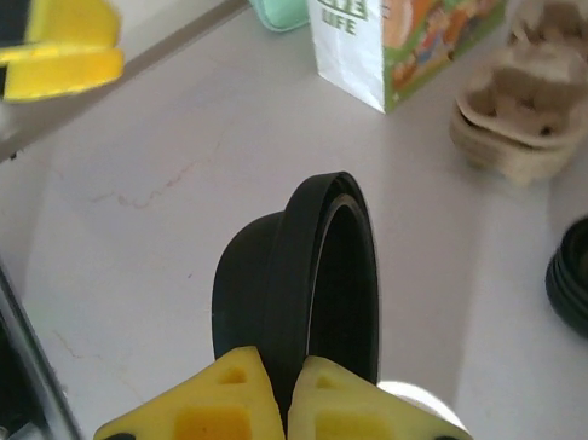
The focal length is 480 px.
From where the camera stands, is point (x=219, y=439) or point (x=369, y=75) closer? Answer in a sentence.
Answer:
Point (x=219, y=439) is nearer.
How far off is point (x=159, y=125) from whoever took this picture? [cm] Tell me briefly.
Answer:
Close to 58.2 centimeters.
Which is further off, point (x=335, y=265) or point (x=578, y=371)? Answer in a sentence.
Answer:
That's point (x=578, y=371).
Please report the distance between the lens and point (x=370, y=406). [cm] Answer in a sentence.
Answer:
The depth is 7.3 centimeters.
Work out how far point (x=578, y=371) is from point (x=159, y=125). [cm] Answer in a sentence.
Answer:
They're about 49.6 centimeters apart.
Need depth of point (x=468, y=143) from the camera. [cm] Tell me briefly.
Answer:
Around 41.5 centimeters.
Point (x=335, y=265) from point (x=219, y=439), distance? [cm] Tell me briefly.
Answer:
Estimated: 10.1 centimeters.
How far is it from point (x=468, y=143) over to point (x=369, y=75)? [cm] Tell me briefly.
Answer:
Straight line: 13.6 centimeters.
